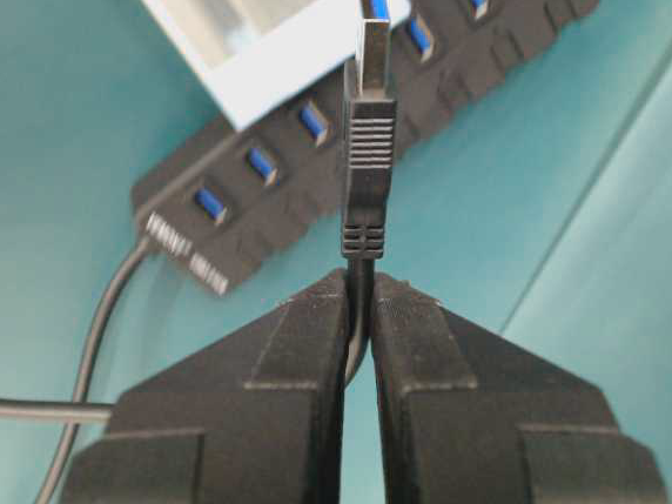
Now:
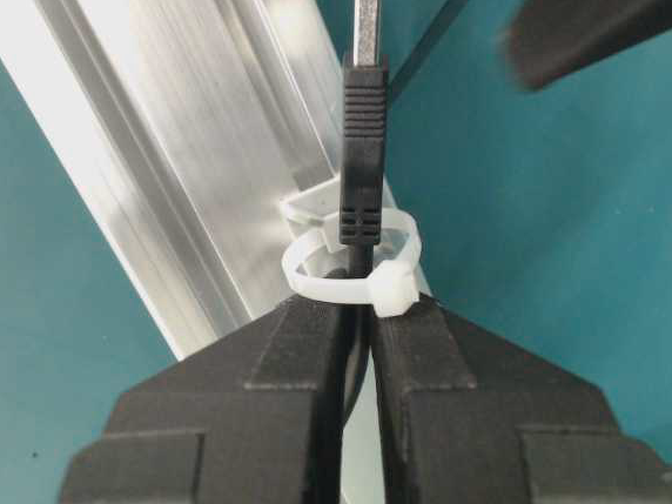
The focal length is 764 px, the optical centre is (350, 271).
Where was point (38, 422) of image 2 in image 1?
out of view
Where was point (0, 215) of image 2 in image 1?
out of view
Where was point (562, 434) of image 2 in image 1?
on the gripper
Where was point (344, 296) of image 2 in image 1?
moved
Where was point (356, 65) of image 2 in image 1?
moved
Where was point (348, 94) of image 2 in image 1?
moved
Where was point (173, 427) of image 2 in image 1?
on the gripper
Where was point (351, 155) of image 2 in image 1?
moved
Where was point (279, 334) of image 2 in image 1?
on the gripper
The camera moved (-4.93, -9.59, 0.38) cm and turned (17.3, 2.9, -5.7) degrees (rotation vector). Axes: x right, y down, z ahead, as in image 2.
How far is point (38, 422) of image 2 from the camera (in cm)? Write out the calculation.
In image 1: out of view, so can't triangulate
Depth by eye ≈ 19.9 cm
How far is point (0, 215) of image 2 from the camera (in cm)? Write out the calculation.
In image 1: out of view, so can't triangulate
Depth by eye ≈ 17.9 cm
